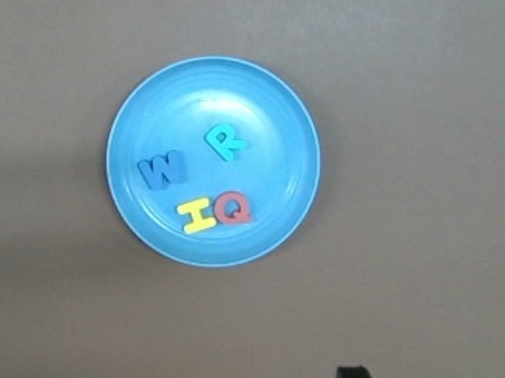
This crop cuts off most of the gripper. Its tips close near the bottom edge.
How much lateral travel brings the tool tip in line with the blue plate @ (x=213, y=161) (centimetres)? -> right by 2.7
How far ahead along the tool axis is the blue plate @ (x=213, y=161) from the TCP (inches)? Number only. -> 16.2
